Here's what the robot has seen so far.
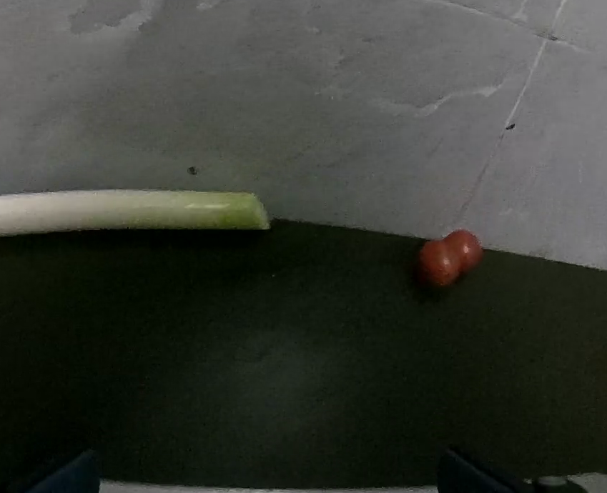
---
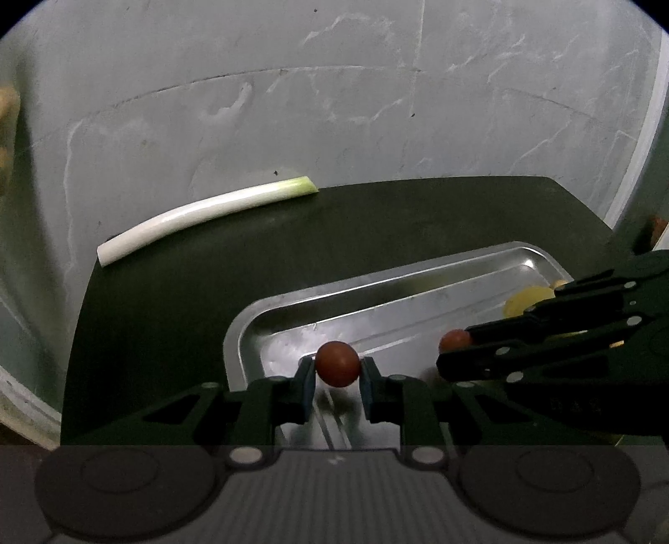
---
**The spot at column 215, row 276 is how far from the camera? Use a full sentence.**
Measured from the camera, the spot at column 215, row 276 is 243 millimetres away.

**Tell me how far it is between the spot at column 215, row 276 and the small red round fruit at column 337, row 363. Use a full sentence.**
Measured point to point, the spot at column 215, row 276 and the small red round fruit at column 337, row 363 are 140 millimetres apart.

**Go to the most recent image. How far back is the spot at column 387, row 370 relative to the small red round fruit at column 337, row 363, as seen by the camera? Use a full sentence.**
Compared with the small red round fruit at column 337, row 363, the spot at column 387, row 370 is farther from the lens by 37 millimetres.

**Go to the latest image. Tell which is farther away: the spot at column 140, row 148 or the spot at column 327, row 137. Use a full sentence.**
Between the spot at column 140, row 148 and the spot at column 327, row 137, the one lying at greater depth is the spot at column 327, row 137.

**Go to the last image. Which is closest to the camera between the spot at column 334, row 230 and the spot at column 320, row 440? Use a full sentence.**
For the spot at column 334, row 230 versus the spot at column 320, row 440, closer to the camera is the spot at column 320, row 440.

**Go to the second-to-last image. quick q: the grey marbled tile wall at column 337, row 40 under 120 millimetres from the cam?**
No.

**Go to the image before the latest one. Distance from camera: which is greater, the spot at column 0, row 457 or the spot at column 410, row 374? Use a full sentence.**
Between the spot at column 0, row 457 and the spot at column 410, row 374, the greater distance from the camera belongs to the spot at column 410, row 374.

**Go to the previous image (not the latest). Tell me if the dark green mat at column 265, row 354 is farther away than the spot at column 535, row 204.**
No.

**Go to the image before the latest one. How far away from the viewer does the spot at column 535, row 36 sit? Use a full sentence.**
The camera depth at the spot at column 535, row 36 is 224 millimetres.

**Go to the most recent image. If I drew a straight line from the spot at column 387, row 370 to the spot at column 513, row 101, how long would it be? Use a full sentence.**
The distance from the spot at column 387, row 370 to the spot at column 513, row 101 is 385 millimetres.

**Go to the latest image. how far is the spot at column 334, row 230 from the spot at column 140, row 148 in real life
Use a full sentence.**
A straight line from the spot at column 140, row 148 to the spot at column 334, row 230 would be 204 millimetres long.

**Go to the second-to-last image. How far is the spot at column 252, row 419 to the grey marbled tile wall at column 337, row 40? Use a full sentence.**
The distance from the spot at column 252, row 419 to the grey marbled tile wall at column 337, row 40 is 163 millimetres.

